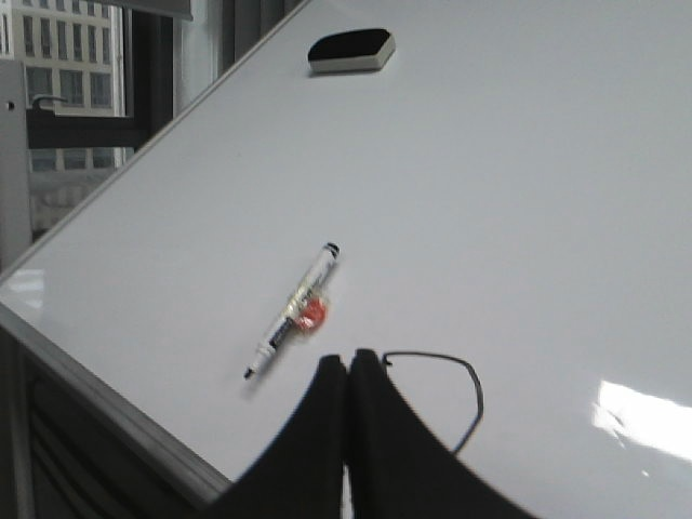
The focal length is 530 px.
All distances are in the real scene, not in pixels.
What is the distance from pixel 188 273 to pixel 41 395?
30.5 centimetres

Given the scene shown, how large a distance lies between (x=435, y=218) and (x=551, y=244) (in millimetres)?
103

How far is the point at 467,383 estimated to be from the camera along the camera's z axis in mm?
362

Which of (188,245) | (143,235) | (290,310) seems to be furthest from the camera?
(143,235)

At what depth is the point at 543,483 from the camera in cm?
30.7

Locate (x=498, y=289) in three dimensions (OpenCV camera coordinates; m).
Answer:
(0.112, 0.031, 0.400)

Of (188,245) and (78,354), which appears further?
(188,245)

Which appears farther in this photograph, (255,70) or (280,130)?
(255,70)

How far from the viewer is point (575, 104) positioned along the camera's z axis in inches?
19.57

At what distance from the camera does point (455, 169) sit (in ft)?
1.642

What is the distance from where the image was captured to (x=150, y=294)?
1.792 ft

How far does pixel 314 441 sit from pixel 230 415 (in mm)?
363

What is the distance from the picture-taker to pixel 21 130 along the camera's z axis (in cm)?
62.2

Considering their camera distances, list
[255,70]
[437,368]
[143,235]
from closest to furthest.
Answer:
1. [437,368]
2. [143,235]
3. [255,70]

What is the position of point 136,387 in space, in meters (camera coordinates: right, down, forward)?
(-0.188, 0.123, 0.469)

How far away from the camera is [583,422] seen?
32.0 cm

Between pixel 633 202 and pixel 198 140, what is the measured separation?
544 mm

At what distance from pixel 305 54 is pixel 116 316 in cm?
45.8

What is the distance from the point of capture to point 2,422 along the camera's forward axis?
0.728 meters

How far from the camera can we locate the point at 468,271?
0.420 metres

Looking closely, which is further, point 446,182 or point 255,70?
point 255,70

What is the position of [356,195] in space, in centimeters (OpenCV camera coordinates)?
(0.6, -5.3, 53.0)

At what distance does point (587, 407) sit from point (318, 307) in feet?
0.703
